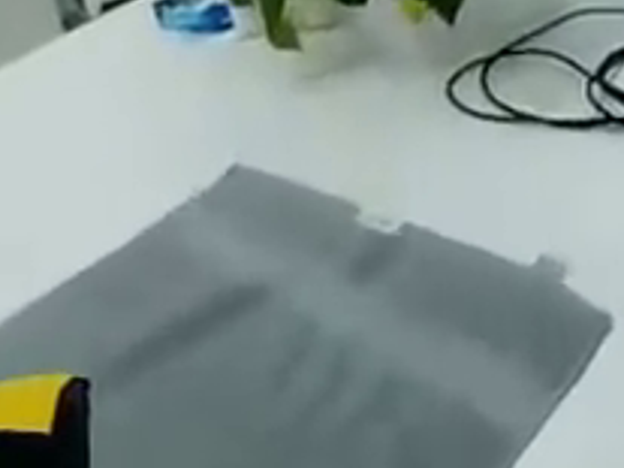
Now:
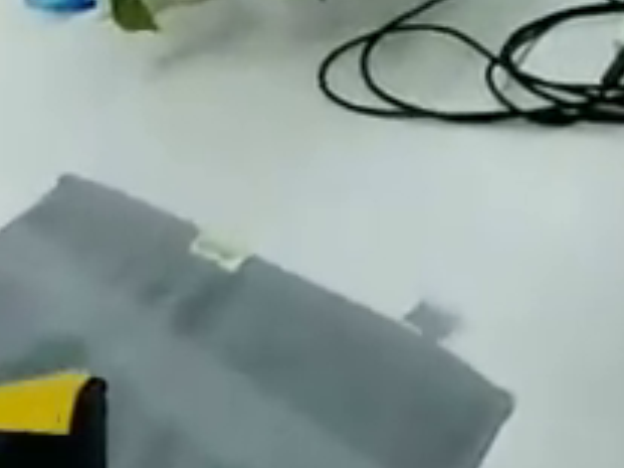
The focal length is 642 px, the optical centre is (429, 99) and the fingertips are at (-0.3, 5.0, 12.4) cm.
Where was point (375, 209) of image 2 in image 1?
[502, 190]
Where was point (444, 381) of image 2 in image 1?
[562, 307]
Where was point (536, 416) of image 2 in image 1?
out of view
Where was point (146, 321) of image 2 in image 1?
[320, 270]
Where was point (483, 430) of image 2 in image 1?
[592, 340]
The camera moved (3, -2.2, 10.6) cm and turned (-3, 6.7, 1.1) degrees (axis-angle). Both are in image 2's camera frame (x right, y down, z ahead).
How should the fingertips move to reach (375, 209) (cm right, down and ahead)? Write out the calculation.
In image 1: (502, 190)
Lens distortion: small
Without the rotation = (502, 190) rotated by (3, -6.7, -1.1) degrees = (428, 155)
Parallax in y = 155 − 209 = -54 px
Pixels from centre = 155 − 99 = 56 px
Depth = (focal length × move down − pixels from centre × move ahead) / parallax = (642 × (-2.2) − 56 × 10.6) / (-54) = (-1412.4 − 593.6) / (-54) = -2006 / (-54) = 37.1 cm
Right of the camera = (x − centre x) × depth / focal length = (375 − 429) × 37.1 / 642 = -3.1 cm
Down from the camera = (y − centre y) × depth / focal length = (209 − 99) × 37.1 / 642 = 6.4 cm
From the fingertips = (right, down, depth) − fingertips = (-3.1, 6.4, 37.1) − (-0.3, 5.0, 12.4) = (-2.8, 1.4, 24.7) cm
Between the fingers? no
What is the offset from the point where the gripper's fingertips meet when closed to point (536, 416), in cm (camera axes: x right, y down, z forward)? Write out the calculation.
In image 1: out of view, so can't triangulate
Depth by eye ≈ 24.0 cm
Right of the camera ≈ 4.4 cm
Down from the camera ≈ 13.1 cm
From the fingertips = (right, down, depth) − fingertips = (4.4, 13.1, 24.0) − (-0.3, 5.0, 12.4) = (4.7, 8.1, 11.6) cm
Between the fingers? no
